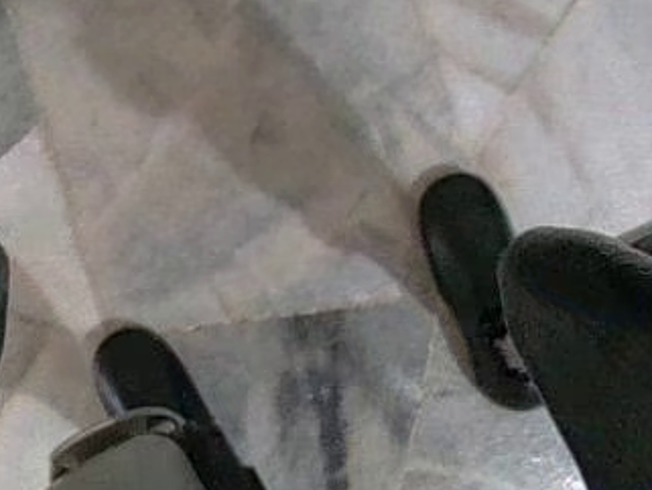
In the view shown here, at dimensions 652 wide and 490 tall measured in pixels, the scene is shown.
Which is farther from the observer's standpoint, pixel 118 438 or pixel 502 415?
pixel 502 415

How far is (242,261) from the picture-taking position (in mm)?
645

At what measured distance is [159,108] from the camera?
2.064 ft

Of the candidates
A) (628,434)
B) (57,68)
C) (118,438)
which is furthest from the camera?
(57,68)

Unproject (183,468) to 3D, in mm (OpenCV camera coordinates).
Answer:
(-52, 81, 299)

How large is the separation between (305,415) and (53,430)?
197mm

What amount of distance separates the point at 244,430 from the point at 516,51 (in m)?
0.370

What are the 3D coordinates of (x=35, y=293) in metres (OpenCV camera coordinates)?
(-0.224, 0.038, 0.619)

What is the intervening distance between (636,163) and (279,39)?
1.008ft

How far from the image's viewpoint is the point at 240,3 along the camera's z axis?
0.637 meters

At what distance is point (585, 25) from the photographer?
692 mm

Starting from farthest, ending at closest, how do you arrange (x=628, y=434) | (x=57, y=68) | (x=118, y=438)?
(x=57, y=68)
(x=118, y=438)
(x=628, y=434)

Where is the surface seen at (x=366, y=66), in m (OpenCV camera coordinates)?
(0.031, -0.141, 0.657)

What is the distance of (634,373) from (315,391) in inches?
23.00

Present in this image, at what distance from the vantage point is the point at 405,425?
2.197ft

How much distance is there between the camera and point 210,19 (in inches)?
24.94

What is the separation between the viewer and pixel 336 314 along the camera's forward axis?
65.8 cm

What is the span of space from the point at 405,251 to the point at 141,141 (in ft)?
0.736

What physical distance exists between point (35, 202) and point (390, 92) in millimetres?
291

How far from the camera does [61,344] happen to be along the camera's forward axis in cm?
62.4

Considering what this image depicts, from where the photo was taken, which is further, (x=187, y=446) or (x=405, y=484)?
(x=405, y=484)

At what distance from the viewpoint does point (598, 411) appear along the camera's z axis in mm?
92
